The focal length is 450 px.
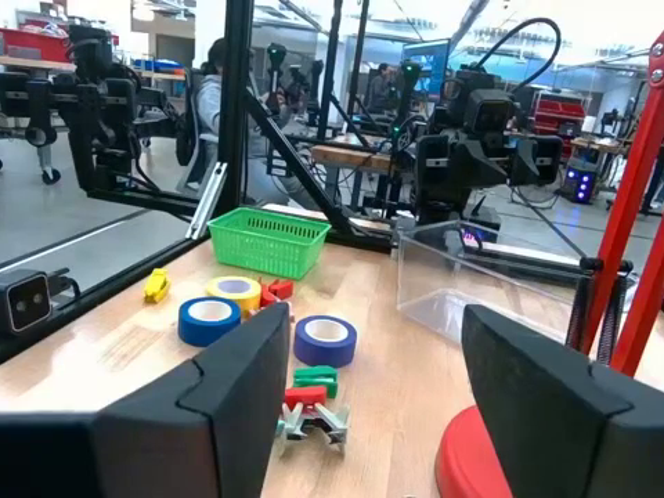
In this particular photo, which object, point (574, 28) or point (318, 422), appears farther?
point (574, 28)

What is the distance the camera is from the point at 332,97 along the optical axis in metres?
2.268

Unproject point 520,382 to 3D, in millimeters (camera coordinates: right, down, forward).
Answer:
(34, 24, 79)

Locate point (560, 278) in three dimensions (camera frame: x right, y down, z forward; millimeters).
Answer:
(374, 48, 724)

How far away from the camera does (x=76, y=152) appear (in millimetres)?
738

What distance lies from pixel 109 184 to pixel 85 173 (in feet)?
0.259

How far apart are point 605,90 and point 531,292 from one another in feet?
14.375

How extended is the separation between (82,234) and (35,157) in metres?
2.093

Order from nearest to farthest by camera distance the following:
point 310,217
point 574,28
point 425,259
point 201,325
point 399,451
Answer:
point 399,451, point 201,325, point 425,259, point 310,217, point 574,28

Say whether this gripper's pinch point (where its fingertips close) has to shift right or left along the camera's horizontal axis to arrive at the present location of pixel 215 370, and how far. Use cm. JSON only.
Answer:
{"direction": "left", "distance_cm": 3.0}

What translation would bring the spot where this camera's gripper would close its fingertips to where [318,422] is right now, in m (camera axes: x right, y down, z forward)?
(-0.022, 0.110, 0.221)

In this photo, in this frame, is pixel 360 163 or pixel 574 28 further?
pixel 574 28

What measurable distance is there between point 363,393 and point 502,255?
464 mm

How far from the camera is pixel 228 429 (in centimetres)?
6.4

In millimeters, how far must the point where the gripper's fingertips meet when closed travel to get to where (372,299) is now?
472

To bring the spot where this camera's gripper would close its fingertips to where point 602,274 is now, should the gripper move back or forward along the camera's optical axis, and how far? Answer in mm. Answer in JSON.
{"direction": "forward", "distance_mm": 154}

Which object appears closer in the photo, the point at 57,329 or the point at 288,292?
the point at 57,329

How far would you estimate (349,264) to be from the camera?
2.231ft

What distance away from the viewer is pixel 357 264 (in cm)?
68.4

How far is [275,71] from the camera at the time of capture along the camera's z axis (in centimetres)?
218.2

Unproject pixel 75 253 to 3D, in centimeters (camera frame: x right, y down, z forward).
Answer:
(-152.6, 2.8, 267.7)

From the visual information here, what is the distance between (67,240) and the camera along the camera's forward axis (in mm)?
2824

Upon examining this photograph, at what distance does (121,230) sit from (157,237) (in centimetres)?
26.8

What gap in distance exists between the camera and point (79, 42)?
2.187 feet

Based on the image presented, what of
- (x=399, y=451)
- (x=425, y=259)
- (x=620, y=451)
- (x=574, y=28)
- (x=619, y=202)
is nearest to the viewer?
(x=620, y=451)

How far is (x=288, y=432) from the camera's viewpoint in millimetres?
324

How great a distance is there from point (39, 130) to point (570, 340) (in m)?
0.748
